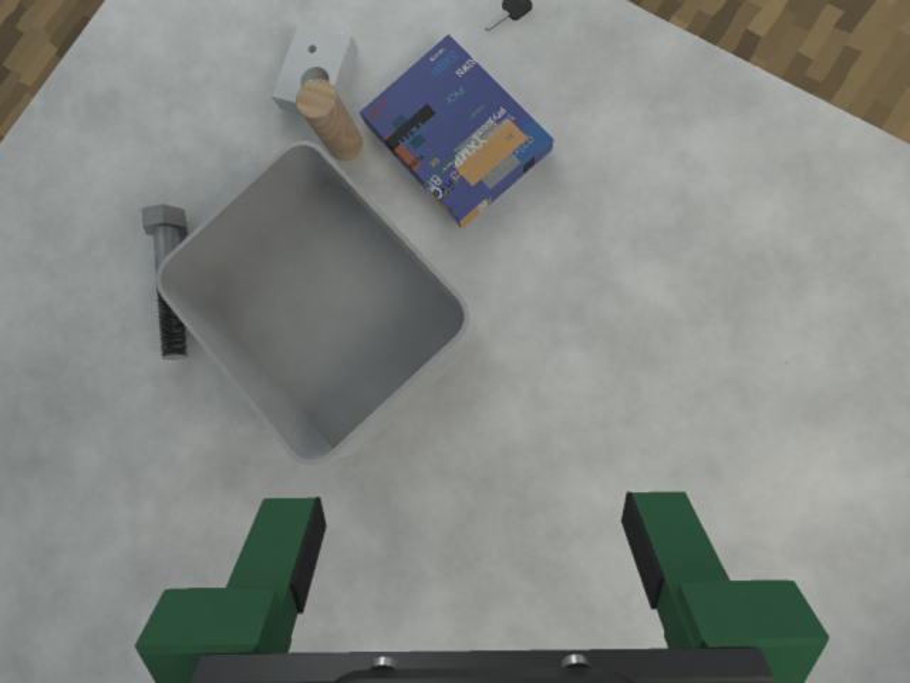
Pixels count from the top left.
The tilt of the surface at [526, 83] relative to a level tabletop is 0°.
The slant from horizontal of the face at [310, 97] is 0°.
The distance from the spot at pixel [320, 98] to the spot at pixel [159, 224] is 6.7 in.
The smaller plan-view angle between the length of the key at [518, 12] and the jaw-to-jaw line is 34°.
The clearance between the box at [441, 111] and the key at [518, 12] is 1.3 in.
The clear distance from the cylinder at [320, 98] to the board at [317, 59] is 0.3 in.
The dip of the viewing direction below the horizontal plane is 80°.
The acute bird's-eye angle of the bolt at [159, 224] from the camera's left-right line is 82°.
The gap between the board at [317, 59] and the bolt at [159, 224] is 4.7 in.
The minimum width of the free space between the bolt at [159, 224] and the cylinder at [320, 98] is 5.1 in.
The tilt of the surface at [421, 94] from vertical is 90°.
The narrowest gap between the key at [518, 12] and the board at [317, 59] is 4.3 in.
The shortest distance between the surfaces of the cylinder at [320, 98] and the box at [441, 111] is 0.3 in.
